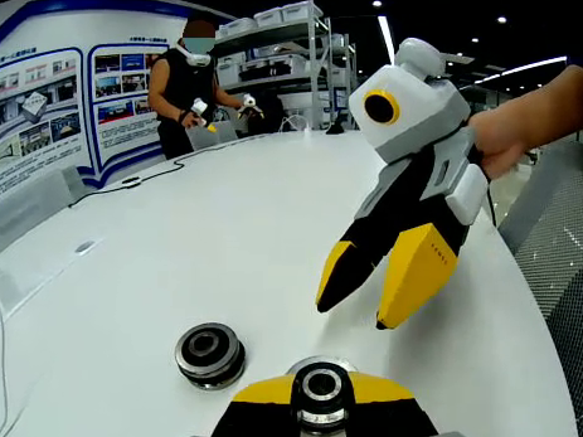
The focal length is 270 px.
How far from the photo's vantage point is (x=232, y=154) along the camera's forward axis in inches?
38.16

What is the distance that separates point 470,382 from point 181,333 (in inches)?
7.89

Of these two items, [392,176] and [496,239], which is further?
[496,239]

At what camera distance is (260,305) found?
19.9 centimetres

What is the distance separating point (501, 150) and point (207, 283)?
0.281 meters

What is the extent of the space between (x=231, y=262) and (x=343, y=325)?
0.137 metres

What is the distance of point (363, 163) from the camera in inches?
24.61

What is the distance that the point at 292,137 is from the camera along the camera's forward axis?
1271 mm

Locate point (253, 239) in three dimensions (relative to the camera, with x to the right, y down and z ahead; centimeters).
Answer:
(-4.3, 2.4, 30.3)

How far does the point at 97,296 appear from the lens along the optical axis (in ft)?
0.738

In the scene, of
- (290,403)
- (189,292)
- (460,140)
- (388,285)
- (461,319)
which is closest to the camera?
(290,403)

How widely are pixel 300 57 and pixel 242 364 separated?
2746 mm

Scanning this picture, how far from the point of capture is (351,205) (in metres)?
0.370

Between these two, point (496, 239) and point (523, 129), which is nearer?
point (523, 129)

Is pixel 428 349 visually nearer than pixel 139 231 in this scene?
Yes

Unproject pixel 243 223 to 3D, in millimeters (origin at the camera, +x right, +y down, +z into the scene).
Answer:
(-63, 6, 350)

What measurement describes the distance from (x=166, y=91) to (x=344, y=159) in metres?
1.065

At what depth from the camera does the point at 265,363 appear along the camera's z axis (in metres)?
0.147

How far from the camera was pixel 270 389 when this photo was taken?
8.3 centimetres

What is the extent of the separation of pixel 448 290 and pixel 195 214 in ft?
1.191

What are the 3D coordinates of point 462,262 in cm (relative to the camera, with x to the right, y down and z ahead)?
(16.6, 3.9, 21.9)

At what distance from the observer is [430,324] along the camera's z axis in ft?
0.517

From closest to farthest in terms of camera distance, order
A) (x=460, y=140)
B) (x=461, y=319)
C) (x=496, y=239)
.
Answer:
(x=460, y=140)
(x=461, y=319)
(x=496, y=239)
